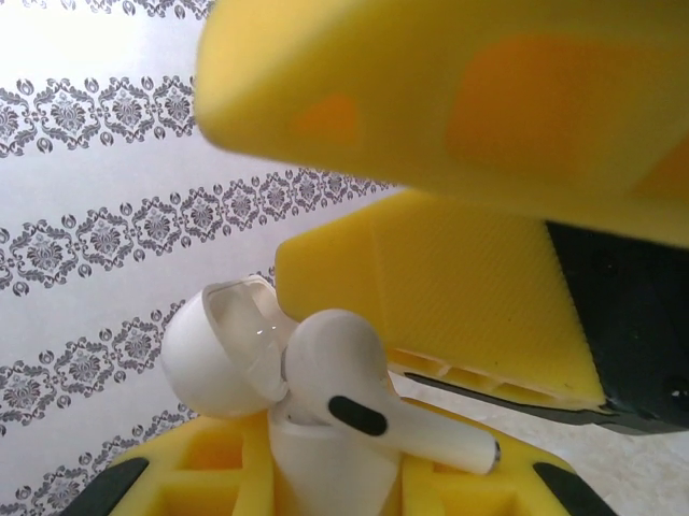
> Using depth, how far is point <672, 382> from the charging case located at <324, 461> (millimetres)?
About 60 millimetres apart.
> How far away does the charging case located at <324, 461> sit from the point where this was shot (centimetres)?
The charging case located at <324, 461> sits about 6.0 centimetres away.
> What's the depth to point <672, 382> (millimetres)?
About 71 millimetres.
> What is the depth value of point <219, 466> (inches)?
Around 2.9 inches.
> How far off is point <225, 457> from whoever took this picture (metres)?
I'd estimate 0.073 metres.
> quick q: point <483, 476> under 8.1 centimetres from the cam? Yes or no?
yes
